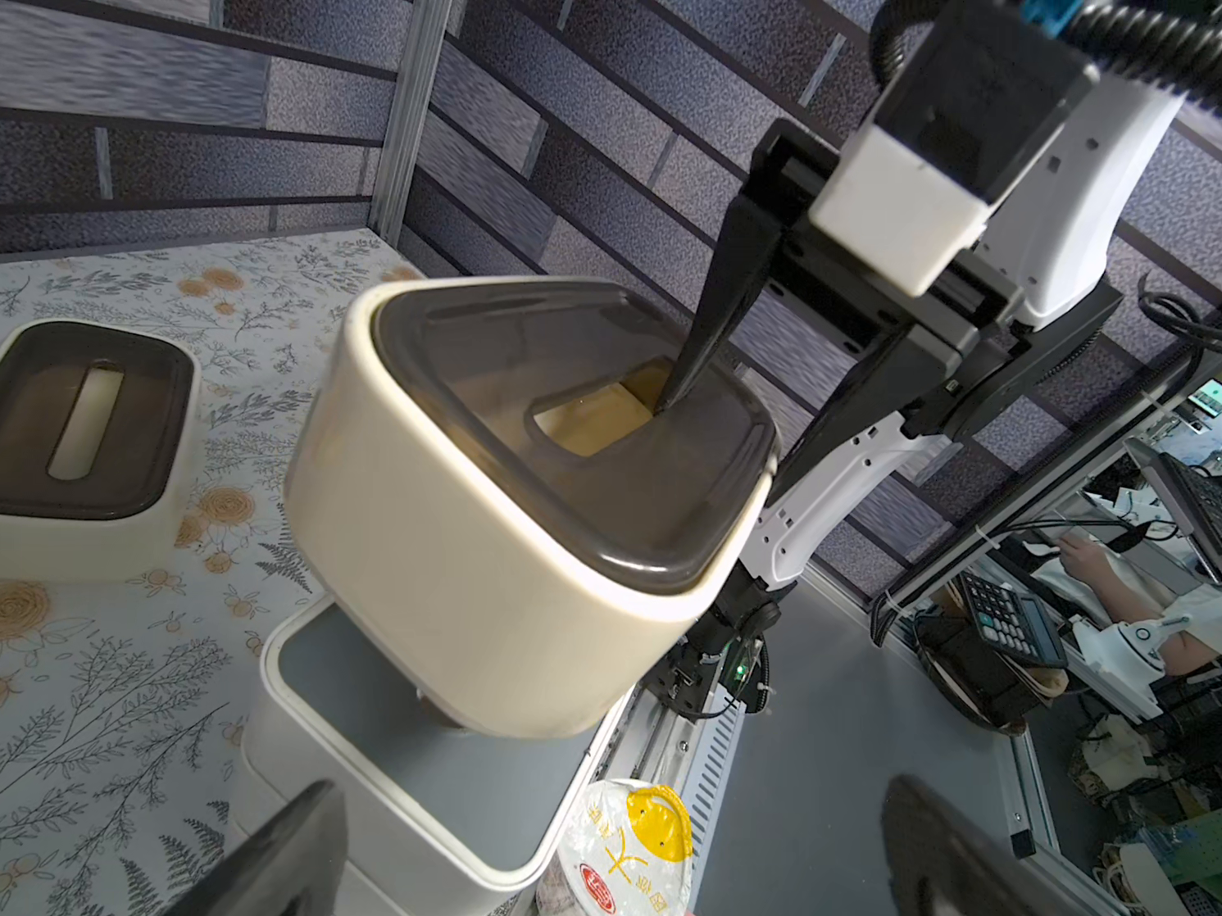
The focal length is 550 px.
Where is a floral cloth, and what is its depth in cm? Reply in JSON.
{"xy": [28, 718], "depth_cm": 32.8}
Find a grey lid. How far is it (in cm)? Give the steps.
Location: (487, 783)
Edge pixels: (279, 672), (560, 805)
Span in the image = √((560 − 279)² + (805 − 672)²) = 311 px
Real span ≈ 10.8 cm
Depth = focal length × real span / span in the image = 550 × 10.8 / 311 = 19.1 cm
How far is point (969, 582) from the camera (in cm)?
81.9
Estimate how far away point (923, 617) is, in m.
0.841
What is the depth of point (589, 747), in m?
0.223
